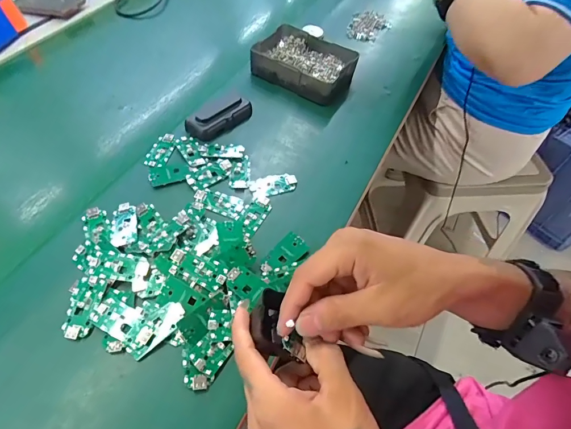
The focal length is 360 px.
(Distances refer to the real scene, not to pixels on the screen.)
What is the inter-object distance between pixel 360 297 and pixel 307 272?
0.129 feet

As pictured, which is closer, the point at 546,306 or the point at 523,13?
the point at 546,306

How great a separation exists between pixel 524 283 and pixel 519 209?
75.2cm

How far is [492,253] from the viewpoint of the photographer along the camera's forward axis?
3.447 feet

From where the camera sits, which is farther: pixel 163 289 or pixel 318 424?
pixel 163 289

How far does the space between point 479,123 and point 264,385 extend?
2.301 feet

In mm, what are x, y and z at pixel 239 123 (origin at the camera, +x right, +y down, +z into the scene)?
(-74, -143, 557)

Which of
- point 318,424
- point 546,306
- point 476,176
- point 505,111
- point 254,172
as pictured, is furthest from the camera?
point 476,176

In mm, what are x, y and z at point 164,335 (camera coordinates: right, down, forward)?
(-122, 121, 353)

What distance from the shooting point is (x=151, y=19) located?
0.824 m

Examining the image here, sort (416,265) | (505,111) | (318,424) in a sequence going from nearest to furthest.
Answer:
1. (318,424)
2. (416,265)
3. (505,111)

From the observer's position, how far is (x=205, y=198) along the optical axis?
0.466 m

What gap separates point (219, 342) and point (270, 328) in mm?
112

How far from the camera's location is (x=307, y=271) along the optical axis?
0.806 feet

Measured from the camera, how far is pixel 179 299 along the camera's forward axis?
14.82 inches

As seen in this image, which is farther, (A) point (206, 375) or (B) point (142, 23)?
(B) point (142, 23)

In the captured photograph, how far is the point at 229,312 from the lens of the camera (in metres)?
0.373

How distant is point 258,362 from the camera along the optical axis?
9.43 inches

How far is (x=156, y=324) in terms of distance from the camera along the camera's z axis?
362mm

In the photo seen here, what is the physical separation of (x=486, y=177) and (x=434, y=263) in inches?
26.13

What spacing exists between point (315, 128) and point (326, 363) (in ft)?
1.343

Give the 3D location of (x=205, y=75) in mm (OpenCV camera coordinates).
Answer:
(-144, -246, 630)

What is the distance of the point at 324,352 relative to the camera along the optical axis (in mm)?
242
